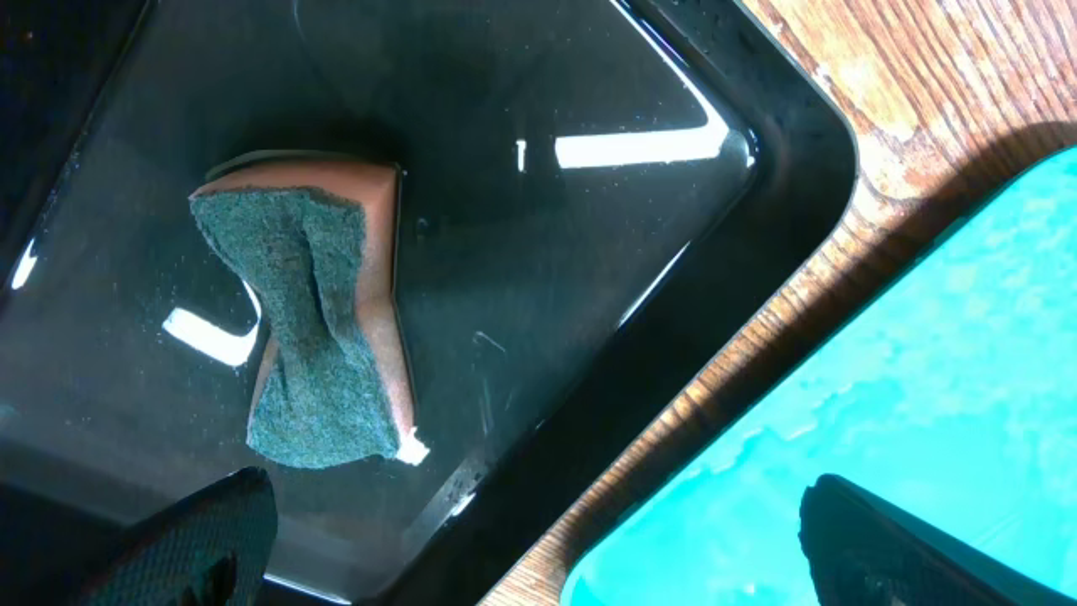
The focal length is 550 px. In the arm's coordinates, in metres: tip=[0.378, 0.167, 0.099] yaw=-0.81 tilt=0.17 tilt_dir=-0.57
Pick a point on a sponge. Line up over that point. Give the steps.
Sponge: at (320, 329)
Going straight down, the gripper lands at: (490, 281)
Error right in the picture ~ -0.052 m
Error up in the picture ~ -0.003 m
Picture right, in the arm's axes = (cos(yaw), sin(yaw)) = (cos(-0.81), sin(-0.81)) = (0.689, -0.724)
Picture up, in the arm's axes = (-sin(yaw), cos(yaw)) = (0.724, 0.689)
Move = error right * picture right + error up * picture up = -0.052 * (0.689, -0.724) + (-0.003) * (0.724, 0.689) = (-0.038, 0.036) m
Target = tip + move = (0.378, 0.167) + (-0.038, 0.036) = (0.340, 0.203) m
Distance to move = sqrt((-0.038)**2 + 0.036**2) = 0.052 m
Lined up before the move (within 0.02 m)? 0.052 >= 0.02, so no
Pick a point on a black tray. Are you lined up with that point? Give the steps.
Black tray: at (556, 253)
Going straight down, the gripper lands at: (490, 281)
Error right in the picture ~ 0.022 m
Error up in the picture ~ 0.009 m
Picture right, in the arm's axes = (cos(yaw), sin(yaw)) = (cos(-0.81), sin(-0.81)) = (0.689, -0.724)
Picture up, in the arm's axes = (-sin(yaw), cos(yaw)) = (0.724, 0.689)
Move = error right * picture right + error up * picture up = 0.022 * (0.689, -0.724) + 0.009 * (0.724, 0.689) = (0.022, -0.010) m
Target = tip + move = (0.378, 0.167) + (0.022, -0.010) = (0.400, 0.157) m
Distance to move = sqrt(0.022**2 + (-0.010)**2) = 0.024 m
Lined up (within 0.02 m)? 0.024 >= 0.02, so no
